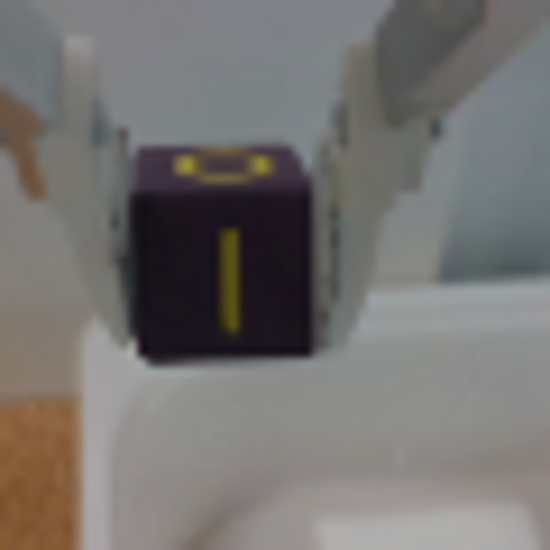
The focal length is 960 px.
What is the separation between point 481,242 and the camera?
0.93 metres

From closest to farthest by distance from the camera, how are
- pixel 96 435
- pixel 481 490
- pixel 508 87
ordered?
1. pixel 96 435
2. pixel 481 490
3. pixel 508 87

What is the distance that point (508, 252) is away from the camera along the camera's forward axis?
93.9cm

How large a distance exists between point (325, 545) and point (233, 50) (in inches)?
8.15

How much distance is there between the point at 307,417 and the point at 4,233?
5.92 inches

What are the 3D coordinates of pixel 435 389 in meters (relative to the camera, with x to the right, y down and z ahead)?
(0.068, 0.049, 0.409)

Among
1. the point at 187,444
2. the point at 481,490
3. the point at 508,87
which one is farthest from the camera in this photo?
the point at 508,87

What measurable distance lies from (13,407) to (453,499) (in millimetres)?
209

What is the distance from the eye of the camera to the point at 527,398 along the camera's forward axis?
16.54 inches

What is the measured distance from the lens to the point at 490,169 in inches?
34.53

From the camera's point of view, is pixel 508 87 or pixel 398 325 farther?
pixel 508 87

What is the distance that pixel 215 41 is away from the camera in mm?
384

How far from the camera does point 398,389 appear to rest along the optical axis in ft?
1.33

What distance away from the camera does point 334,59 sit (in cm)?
39.6

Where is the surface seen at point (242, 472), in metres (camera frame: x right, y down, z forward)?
(-0.014, 0.083, 0.406)

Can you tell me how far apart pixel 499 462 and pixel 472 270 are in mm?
523

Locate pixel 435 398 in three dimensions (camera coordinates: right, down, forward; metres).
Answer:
(0.068, 0.053, 0.412)

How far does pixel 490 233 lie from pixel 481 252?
2.1 cm

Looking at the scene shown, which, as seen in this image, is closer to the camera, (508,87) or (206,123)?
(206,123)

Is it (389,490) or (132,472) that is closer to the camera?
(132,472)

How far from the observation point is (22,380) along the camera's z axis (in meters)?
0.46

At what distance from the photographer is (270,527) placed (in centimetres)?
40.7

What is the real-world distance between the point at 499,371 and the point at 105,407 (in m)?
0.17
